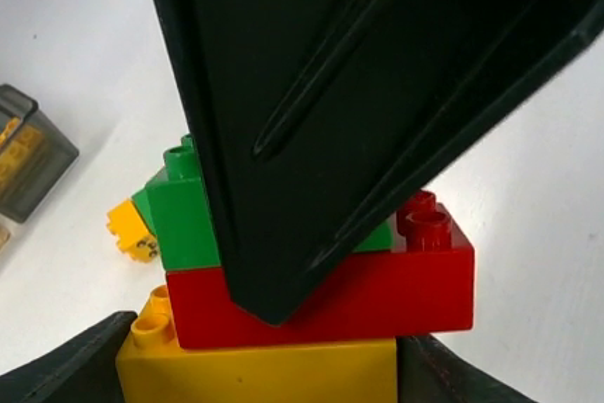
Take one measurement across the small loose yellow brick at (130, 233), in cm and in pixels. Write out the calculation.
Real size ≈ 4.1 cm
Opposite edges: (115, 208), (147, 261)
Size in the image = √((147 - 115)² + (261 - 208)²) = 62 px
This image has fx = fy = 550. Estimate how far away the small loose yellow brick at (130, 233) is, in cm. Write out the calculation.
Distance from the camera = focal length · real size / size in the image = 550 · 4.1 / 62 = 36.4 cm
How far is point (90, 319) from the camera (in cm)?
37.7
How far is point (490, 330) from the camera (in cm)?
32.1
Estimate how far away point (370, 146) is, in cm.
8.7
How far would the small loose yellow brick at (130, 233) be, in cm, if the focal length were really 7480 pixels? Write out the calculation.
Distance from the camera = focal length · real size / size in the image = 7480 · 4.1 / 62 = 494.6 cm
